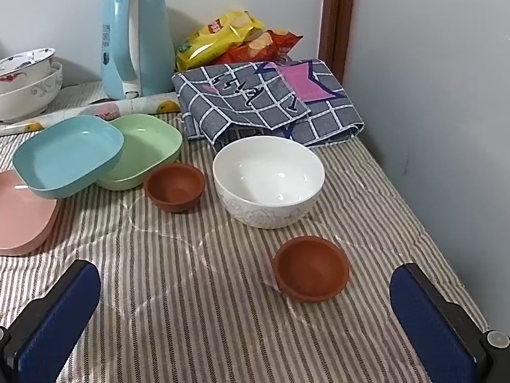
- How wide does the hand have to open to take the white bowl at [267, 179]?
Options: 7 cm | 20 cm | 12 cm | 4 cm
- 12 cm
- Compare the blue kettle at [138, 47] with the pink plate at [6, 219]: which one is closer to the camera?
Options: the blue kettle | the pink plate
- the pink plate
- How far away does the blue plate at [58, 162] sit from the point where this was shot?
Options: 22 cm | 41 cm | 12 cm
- 41 cm
